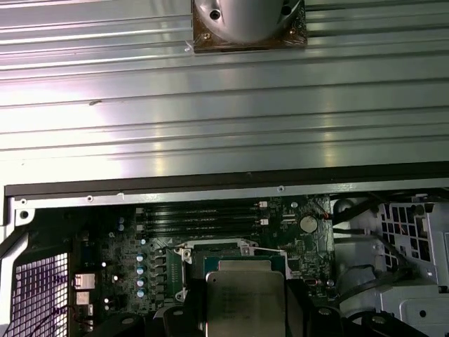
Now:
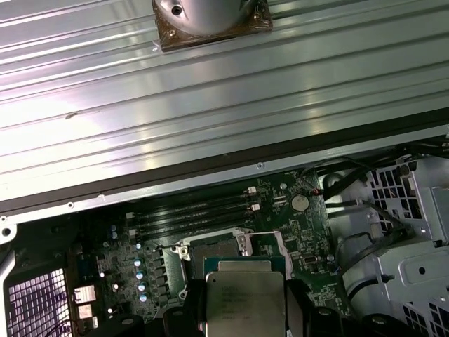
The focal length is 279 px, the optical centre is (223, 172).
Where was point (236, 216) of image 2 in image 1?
[243, 227]
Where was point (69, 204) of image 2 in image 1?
[89, 197]
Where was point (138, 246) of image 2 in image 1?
[143, 241]
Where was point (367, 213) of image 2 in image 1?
[374, 244]
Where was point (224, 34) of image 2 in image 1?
[258, 44]
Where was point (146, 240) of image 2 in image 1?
[152, 237]
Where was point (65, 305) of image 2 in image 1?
[65, 289]
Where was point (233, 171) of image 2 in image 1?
[253, 190]
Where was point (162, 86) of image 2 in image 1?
[189, 86]
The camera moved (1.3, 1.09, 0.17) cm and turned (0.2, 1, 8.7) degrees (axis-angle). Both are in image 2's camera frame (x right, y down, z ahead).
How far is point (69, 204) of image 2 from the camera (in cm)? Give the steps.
In image 1: (89, 197)
Lens distortion: small
Without the rotation = (89, 197) rotated by (-0.2, -1, -8.7) degrees = (88, 219)
Disparity in x = 88 - 69 = 19 px
Pixels from centre = 88 - 223 = -135 px
Depth = (focal length * move right - pixels from centre * move ahead) / disparity = (279 * 1.3 - (-135) * 0.17) / 19 = (362.7 - (-22.95)) / 19 = 385.65 / 19 = 20.3 cm
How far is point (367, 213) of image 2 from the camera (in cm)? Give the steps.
In image 1: (374, 244)
Lens distortion: small
Without the rotation = (374, 244) rotated by (-0.2, -1, -8.7) degrees = (377, 221)
Disparity in x = 377 - 367 = 10 px
Pixels from centre = 377 - 223 = 154 px
Depth = (focal length * move right - pixels from centre * move ahead) / disparity = (279 * 1.3 - 154 * 0.17) / 10 = (362.7 - 26.18) / 10 = 336.52 / 10 = 33.7 cm
